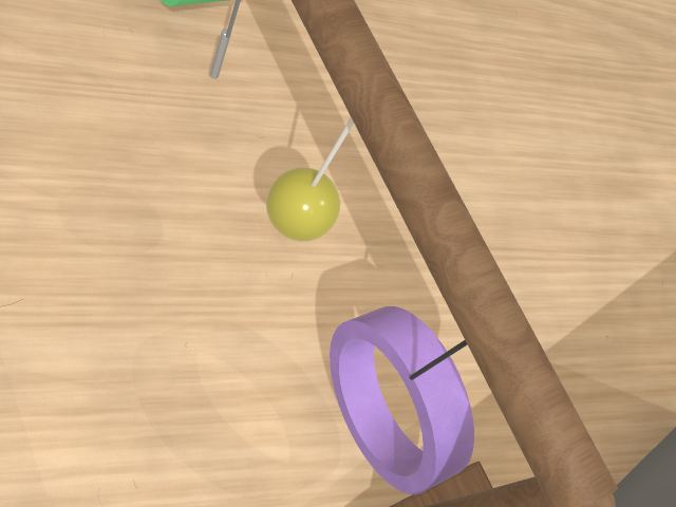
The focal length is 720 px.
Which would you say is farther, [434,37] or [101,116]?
[434,37]

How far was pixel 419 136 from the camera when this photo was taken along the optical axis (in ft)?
0.944

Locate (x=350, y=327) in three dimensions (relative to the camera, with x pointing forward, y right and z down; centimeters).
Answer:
(38.1, 0.6, 3.9)

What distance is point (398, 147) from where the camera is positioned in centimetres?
28.5

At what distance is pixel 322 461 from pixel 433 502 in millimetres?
71

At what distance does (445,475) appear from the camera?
1.176 feet

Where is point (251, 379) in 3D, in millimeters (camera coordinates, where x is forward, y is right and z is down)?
(441, -52, 77)

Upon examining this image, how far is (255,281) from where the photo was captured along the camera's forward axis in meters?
0.469

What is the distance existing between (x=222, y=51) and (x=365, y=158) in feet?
0.500

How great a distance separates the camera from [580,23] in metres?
0.694

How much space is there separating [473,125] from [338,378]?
27.5 centimetres

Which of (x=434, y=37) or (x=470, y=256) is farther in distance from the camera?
(x=434, y=37)

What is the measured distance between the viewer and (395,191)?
287 millimetres

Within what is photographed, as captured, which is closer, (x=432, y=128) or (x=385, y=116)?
(x=385, y=116)

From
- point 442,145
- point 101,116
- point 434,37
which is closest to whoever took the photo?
point 101,116

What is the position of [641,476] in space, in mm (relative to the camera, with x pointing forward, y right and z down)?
(478, 200, 147)

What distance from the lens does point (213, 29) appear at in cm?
54.5

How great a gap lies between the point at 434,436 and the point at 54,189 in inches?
10.95

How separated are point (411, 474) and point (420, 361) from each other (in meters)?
0.067

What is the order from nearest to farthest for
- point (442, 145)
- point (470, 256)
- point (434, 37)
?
point (470, 256) < point (442, 145) < point (434, 37)

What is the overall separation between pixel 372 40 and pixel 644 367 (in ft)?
1.211

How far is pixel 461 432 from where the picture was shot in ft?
1.140

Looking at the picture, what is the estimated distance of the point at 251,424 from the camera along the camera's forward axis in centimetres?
43.0
